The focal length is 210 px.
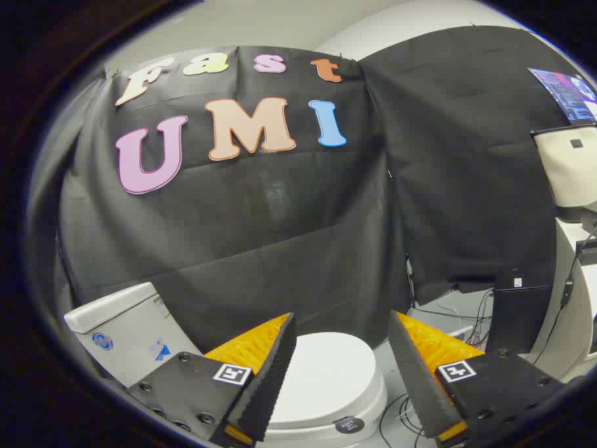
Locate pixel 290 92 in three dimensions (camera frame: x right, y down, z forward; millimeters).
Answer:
(-84, -763, 905)

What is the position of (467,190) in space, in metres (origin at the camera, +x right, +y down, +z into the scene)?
(0.808, -0.203, 0.799)

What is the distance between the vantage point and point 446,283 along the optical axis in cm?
94.7

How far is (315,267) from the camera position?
85.2 centimetres

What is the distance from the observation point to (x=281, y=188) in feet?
2.75

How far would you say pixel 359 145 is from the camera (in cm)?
105.7

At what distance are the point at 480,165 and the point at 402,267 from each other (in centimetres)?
74.5

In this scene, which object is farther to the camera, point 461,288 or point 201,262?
point 461,288

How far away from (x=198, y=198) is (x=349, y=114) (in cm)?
94.1

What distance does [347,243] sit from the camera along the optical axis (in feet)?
3.08

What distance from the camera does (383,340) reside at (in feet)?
2.82

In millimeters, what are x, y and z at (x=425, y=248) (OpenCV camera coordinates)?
(676, 150, 1005)

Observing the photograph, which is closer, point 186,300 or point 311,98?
point 186,300

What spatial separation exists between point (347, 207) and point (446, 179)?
0.55m

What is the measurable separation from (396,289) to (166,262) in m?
1.03

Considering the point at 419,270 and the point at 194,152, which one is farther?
the point at 419,270

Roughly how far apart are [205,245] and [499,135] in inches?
55.06

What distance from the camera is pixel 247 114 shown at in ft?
2.61

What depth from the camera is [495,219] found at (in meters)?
0.70

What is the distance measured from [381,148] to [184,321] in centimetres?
136.7

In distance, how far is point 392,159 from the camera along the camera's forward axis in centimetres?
111.0
